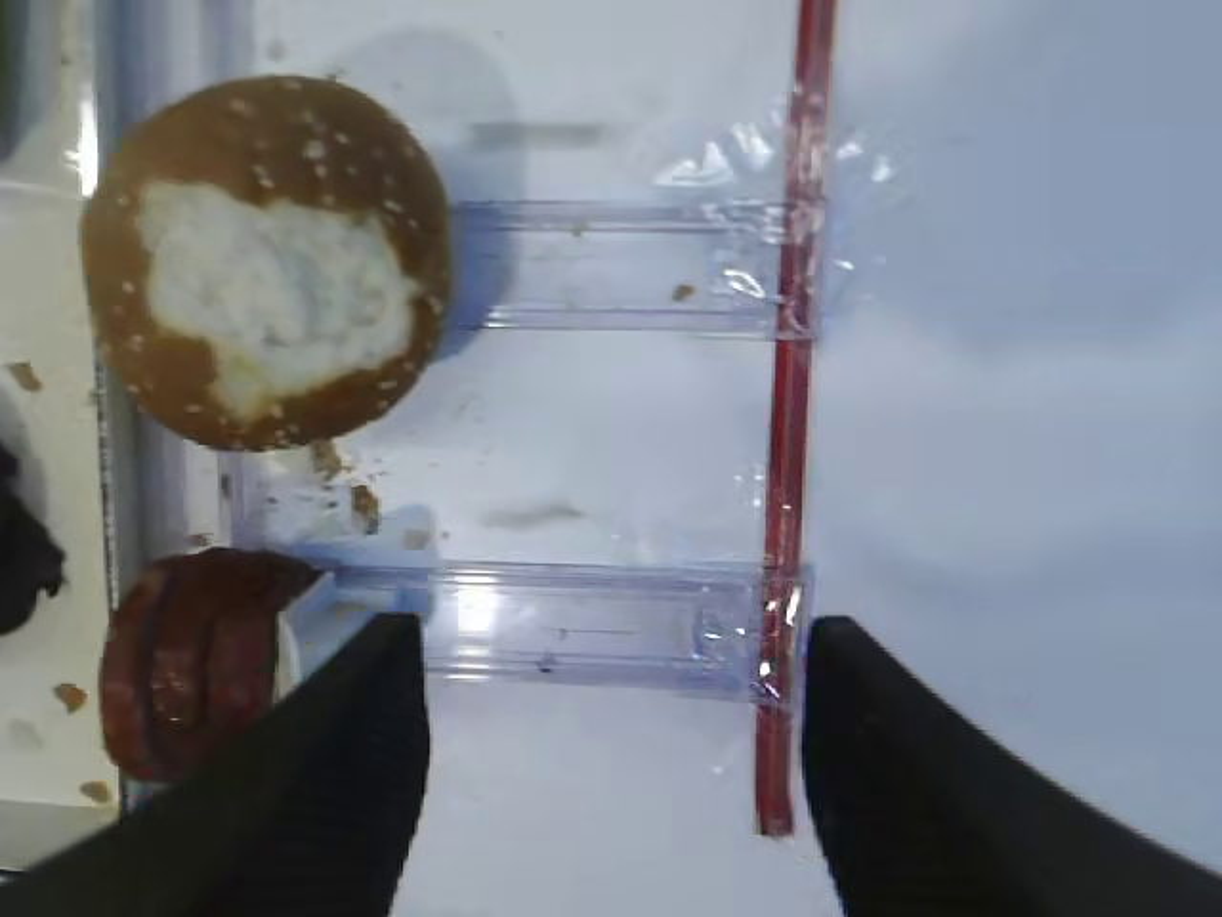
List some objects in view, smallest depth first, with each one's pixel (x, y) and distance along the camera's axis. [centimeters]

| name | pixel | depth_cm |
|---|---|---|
| brown bread bun | [268, 264] | 20.4 |
| brown bread bun | [188, 661] | 23.3 |
| red strip | [799, 279] | 26.1 |
| clear plastic tray | [594, 474] | 27.6 |
| black object | [31, 564] | 29.0 |

